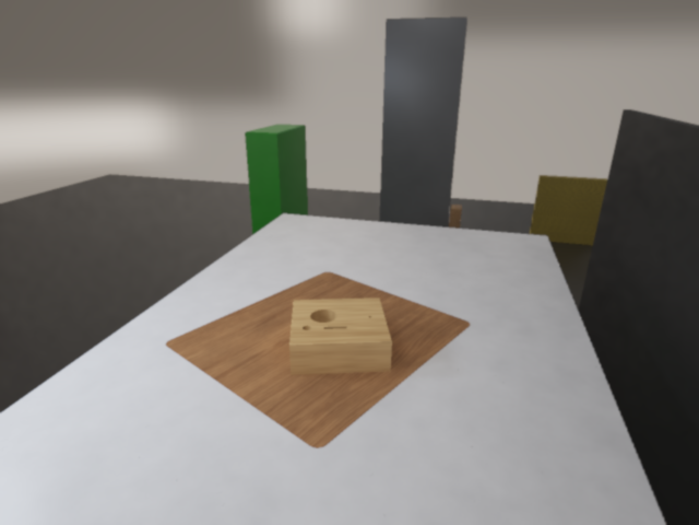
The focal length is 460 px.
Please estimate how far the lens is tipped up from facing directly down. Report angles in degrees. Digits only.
68
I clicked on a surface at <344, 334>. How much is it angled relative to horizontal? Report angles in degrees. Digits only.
2
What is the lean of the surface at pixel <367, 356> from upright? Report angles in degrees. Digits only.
0
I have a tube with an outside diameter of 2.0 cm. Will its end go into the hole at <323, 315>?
Yes
